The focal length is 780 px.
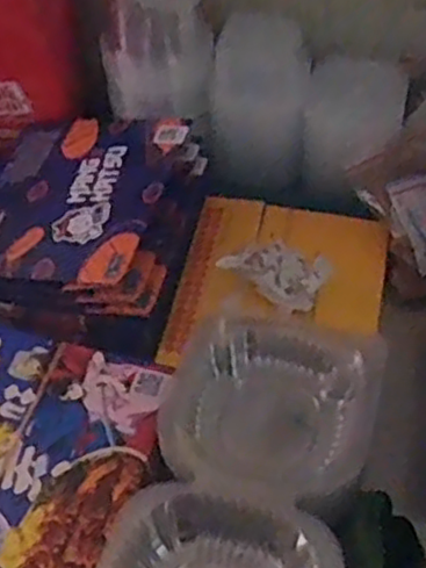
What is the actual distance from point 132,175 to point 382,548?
332mm

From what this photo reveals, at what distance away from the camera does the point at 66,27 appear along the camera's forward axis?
0.648m

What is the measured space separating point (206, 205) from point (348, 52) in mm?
175

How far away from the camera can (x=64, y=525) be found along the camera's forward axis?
0.454 m

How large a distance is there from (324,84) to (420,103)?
3.19 inches

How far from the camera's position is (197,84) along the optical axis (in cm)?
67.1

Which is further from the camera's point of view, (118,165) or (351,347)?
(118,165)

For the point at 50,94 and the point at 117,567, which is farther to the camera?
the point at 50,94

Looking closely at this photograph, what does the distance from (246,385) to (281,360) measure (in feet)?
0.097

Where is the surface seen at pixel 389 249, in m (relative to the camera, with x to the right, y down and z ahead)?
(0.144, -0.028, 0.632)

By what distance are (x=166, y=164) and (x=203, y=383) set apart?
192mm

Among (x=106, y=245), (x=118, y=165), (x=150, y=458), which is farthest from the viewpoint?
(x=118, y=165)

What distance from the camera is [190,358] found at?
0.524 metres

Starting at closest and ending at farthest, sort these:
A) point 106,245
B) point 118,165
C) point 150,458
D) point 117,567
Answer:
point 117,567, point 150,458, point 106,245, point 118,165

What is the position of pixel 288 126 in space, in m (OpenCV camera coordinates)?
(0.064, -0.132, 0.670)

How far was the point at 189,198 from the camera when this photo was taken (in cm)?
64.5

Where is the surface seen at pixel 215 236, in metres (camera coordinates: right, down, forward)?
(0.002, -0.038, 0.645)

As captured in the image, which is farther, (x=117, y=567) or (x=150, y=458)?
(x=150, y=458)

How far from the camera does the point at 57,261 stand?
57.5cm

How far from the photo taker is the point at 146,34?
2.076ft

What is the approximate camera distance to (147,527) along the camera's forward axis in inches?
17.04

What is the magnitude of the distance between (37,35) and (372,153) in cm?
27.7

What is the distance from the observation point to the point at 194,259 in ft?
2.089
